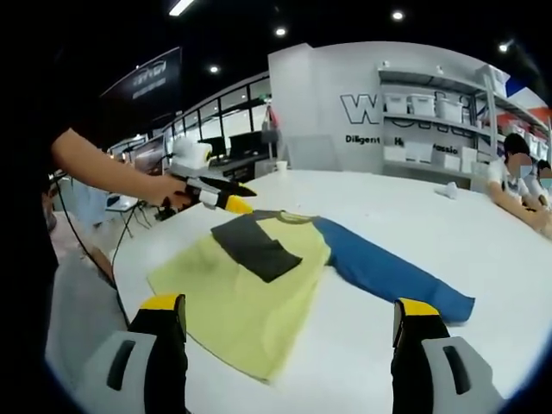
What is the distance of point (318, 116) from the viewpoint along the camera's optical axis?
2390mm

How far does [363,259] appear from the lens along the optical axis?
13.14 inches

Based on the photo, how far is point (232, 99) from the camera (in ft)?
11.79

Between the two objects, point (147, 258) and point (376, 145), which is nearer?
point (147, 258)

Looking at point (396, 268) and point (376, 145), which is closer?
point (396, 268)

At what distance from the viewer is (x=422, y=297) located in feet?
0.70

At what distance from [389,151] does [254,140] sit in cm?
263.9

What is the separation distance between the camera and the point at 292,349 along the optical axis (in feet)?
0.62

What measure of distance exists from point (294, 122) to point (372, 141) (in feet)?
3.92

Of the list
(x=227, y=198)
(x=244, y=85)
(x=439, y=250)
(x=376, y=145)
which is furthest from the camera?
(x=244, y=85)

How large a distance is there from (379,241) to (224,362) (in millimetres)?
391

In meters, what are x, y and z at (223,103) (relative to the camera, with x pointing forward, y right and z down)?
(3.746, -1.559, -2.829)

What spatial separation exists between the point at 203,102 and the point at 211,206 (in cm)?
525.8

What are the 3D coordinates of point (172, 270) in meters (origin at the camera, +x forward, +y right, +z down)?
(0.351, -0.262, 0.127)

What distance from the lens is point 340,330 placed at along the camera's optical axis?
0.678ft

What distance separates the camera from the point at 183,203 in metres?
0.34

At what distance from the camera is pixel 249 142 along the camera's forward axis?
3548 mm
